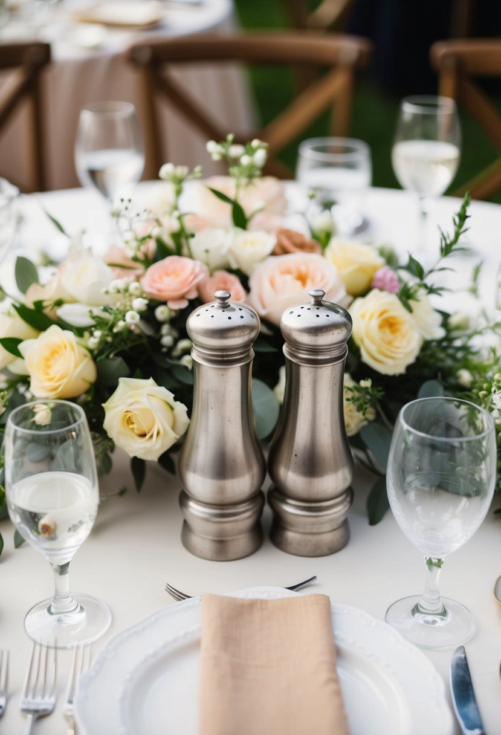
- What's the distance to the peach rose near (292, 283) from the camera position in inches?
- 44.6 inches
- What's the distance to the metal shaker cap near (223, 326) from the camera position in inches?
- 38.7 inches
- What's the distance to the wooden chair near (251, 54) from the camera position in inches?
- 88.0 inches
